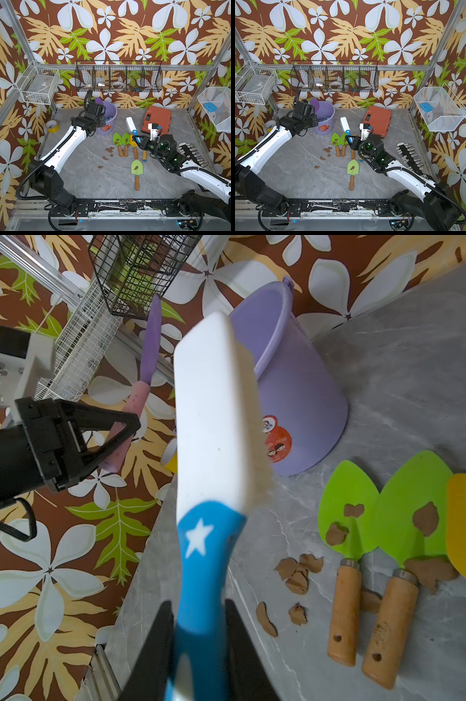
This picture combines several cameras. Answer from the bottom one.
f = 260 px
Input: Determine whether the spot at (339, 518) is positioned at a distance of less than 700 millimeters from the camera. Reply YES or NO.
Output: YES
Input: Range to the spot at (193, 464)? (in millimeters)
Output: Around 102 millimeters.
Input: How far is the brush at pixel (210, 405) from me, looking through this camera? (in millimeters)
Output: It's 107 millimeters away.
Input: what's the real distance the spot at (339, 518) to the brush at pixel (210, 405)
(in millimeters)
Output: Around 276 millimeters, point to point.
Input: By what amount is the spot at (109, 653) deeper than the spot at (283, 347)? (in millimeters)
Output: My estimate is 288 millimeters.
